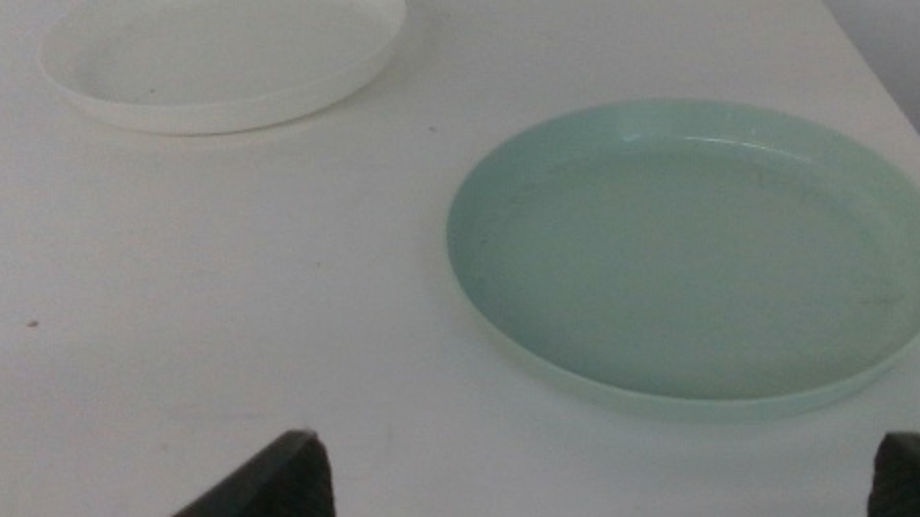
Estimate the left/right move needed to align the gripper with the mint green bowl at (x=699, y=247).
=> Right 4.9 cm.
Question for the scene: gripper goes 18 cm ahead in its facing direction — is the mint green bowl still beyond it?
=> Yes.
